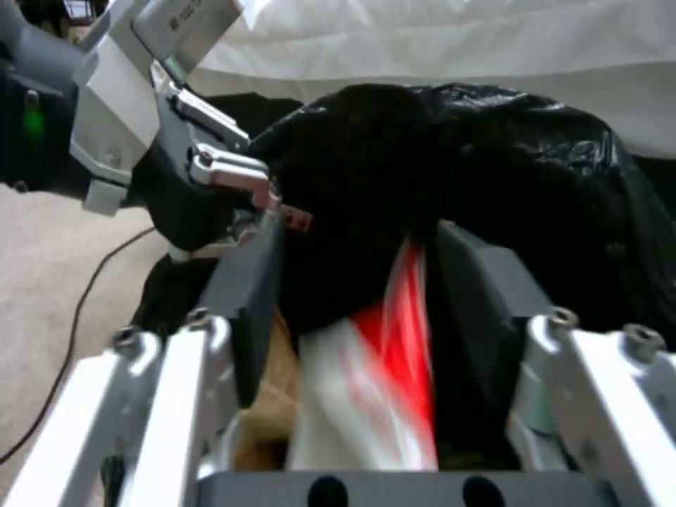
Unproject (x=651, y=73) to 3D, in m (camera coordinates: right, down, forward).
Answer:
(0.220, -0.095, 0.239)

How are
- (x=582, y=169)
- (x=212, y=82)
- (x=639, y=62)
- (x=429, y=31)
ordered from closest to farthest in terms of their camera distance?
(x=582, y=169) → (x=639, y=62) → (x=429, y=31) → (x=212, y=82)

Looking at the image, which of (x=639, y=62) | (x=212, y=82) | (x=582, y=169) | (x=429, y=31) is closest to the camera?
(x=582, y=169)

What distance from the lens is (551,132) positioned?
149mm

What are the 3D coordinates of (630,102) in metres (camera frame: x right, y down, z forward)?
(0.220, -0.086, 0.257)

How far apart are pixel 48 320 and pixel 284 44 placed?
60.1 cm

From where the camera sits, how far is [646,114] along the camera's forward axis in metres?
0.257

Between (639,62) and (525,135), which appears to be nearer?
(525,135)

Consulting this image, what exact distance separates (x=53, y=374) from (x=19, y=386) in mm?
41

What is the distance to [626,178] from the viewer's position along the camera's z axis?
13.9 centimetres

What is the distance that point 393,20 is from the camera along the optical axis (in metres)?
0.350

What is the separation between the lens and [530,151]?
0.495 ft

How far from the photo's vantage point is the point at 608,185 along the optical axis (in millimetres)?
141

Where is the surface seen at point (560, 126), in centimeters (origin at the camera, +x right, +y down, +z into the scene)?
(9.7, -4.2, 14.8)

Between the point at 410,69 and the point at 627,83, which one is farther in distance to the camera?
the point at 410,69

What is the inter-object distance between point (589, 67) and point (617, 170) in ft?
0.530

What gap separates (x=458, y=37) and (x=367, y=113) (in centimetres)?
19.5

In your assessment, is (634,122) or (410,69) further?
(410,69)

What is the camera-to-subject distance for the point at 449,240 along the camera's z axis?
11.8cm

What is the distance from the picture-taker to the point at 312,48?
16.08 inches

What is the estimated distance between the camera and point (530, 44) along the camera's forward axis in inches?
10.79

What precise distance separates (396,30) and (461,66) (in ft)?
0.253
